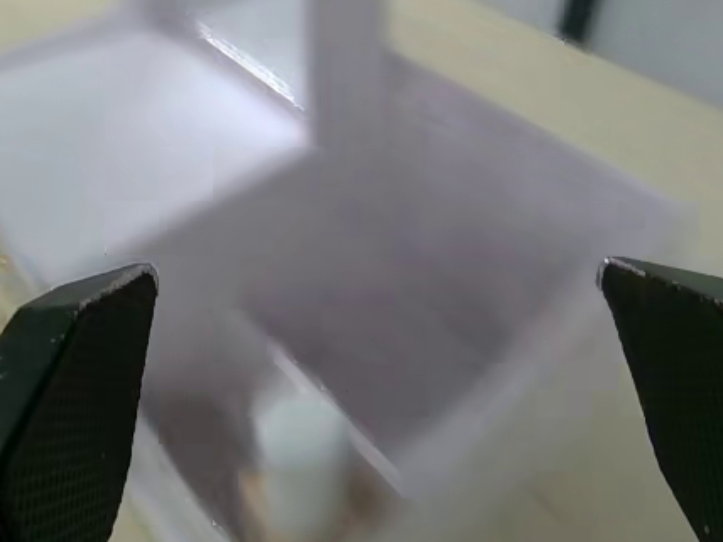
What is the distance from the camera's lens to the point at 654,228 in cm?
23.7

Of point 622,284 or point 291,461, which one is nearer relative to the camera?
point 622,284

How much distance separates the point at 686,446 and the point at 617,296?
0.025 m

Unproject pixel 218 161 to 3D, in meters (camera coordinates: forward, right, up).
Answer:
(0.246, -0.054, 0.041)

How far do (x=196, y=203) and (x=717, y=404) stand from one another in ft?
0.600

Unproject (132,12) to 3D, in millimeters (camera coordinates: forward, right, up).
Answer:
(326, -118, 132)

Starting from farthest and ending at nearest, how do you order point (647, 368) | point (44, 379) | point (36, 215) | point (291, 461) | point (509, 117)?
point (509, 117) > point (36, 215) > point (291, 461) > point (647, 368) > point (44, 379)

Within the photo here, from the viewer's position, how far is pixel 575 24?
726 mm

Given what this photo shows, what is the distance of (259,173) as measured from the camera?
0.240 metres

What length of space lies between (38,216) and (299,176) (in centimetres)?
9.4

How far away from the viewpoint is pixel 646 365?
93 mm

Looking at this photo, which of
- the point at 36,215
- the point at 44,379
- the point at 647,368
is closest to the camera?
the point at 44,379

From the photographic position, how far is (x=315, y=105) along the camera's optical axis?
233 mm

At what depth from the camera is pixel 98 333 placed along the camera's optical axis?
7.5 cm

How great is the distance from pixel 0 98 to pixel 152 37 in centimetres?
8.1

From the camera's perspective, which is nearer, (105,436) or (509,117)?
(105,436)

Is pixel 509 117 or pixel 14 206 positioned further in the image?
pixel 509 117

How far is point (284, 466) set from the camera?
6.82 inches

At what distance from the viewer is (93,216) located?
0.729 ft

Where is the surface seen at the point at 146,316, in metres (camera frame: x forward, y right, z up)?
(0.095, -0.031, -0.007)

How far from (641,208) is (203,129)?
0.552 ft

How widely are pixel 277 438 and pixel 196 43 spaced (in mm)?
221

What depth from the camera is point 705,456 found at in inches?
3.15
